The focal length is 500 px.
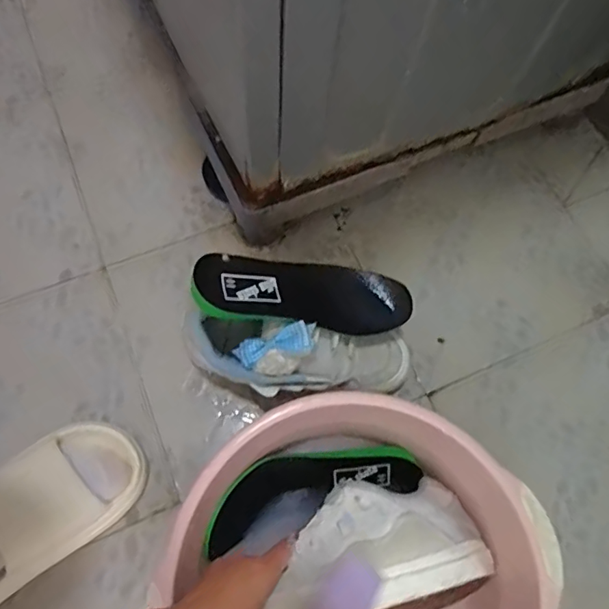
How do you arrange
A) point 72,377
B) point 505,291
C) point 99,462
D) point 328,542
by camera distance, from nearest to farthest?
point 328,542
point 99,462
point 72,377
point 505,291

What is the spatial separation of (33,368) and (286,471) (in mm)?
322

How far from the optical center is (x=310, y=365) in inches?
20.61

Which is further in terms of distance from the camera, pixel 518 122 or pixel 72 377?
pixel 518 122

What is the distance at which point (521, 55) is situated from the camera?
517mm

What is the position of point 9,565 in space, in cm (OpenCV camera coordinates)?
(-27.6, 24.4, 46.7)

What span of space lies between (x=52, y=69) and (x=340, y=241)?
19.97 inches

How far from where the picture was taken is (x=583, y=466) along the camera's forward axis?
580mm

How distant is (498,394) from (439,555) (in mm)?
223

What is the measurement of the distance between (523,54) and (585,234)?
0.279m

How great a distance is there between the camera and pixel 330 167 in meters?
0.570

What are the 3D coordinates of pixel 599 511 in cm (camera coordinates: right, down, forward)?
(32.9, 23.1, 56.5)

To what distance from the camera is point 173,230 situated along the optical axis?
64.9 centimetres

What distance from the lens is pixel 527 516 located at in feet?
1.397

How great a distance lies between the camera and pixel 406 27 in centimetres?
29.5

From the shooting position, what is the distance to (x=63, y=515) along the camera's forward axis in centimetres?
48.7

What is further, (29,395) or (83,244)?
(83,244)

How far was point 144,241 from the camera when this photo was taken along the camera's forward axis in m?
0.643

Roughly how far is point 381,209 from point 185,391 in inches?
13.71

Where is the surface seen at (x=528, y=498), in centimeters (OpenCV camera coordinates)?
(19.1, 16.5, 43.0)

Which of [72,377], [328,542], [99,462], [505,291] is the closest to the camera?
[328,542]

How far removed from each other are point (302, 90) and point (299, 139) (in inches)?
2.72

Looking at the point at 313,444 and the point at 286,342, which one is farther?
the point at 313,444
